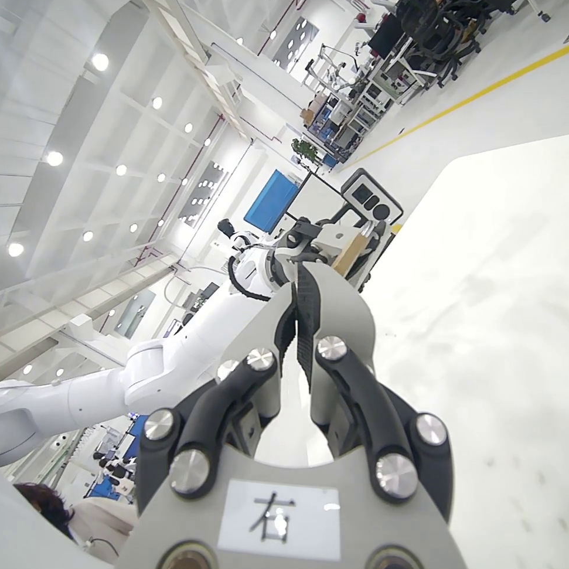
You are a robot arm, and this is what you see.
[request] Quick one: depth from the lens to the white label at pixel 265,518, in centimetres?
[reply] The white label at pixel 265,518 sits about 5.2 cm away.
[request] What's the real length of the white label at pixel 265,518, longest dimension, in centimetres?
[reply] It comes to about 2.2 cm.
